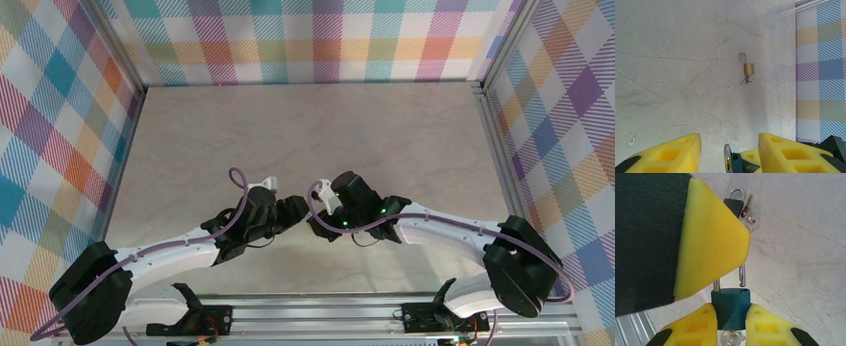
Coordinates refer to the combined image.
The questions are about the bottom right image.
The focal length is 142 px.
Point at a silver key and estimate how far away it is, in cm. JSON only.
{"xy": [730, 339], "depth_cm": 8.9}
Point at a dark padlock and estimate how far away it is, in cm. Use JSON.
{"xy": [734, 206], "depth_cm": 20.5}
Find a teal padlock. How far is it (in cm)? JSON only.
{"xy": [731, 307], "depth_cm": 8.2}
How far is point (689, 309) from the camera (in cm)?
20.6
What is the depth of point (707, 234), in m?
0.041
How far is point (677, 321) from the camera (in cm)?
7.0
